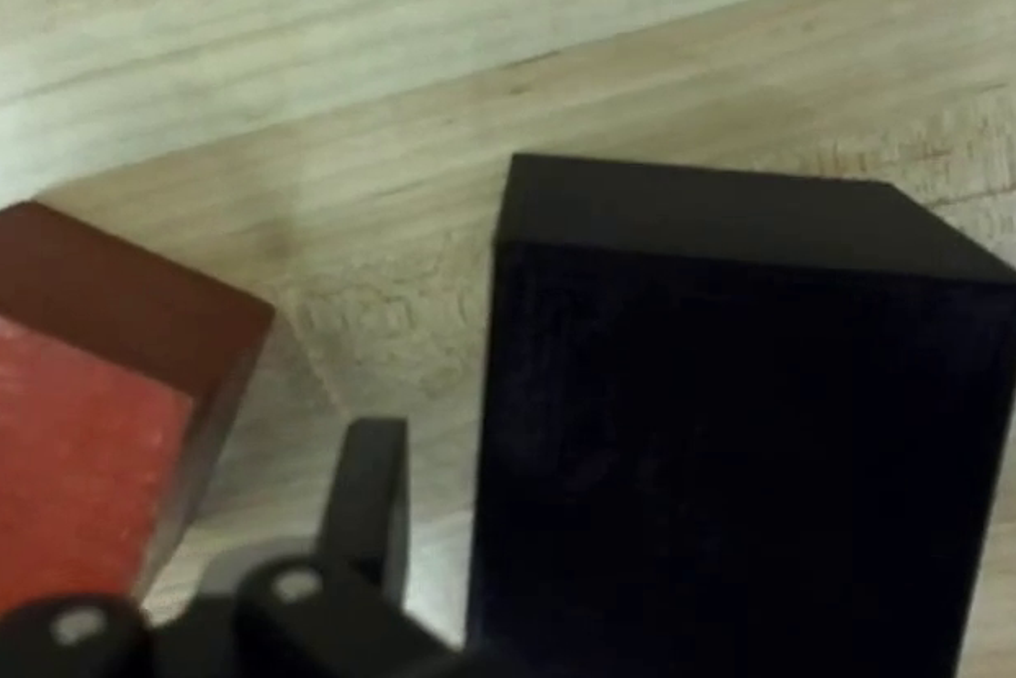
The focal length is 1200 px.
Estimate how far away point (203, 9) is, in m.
0.21
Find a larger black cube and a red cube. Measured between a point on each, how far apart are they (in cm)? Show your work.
Larger black cube: at (763, 331), depth ≈ 14.7 cm
Red cube: at (58, 352), depth ≈ 17.5 cm
Difference in the image plane ≈ 9.7 cm
Depth difference = 17.5 − 14.7 = 2.8 cm
Distance = √(difference in the image plane² + depth difference²) = √(9.7² + 2.8²) = 10.1 cm
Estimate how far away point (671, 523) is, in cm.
15.5
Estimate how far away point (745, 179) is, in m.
0.20
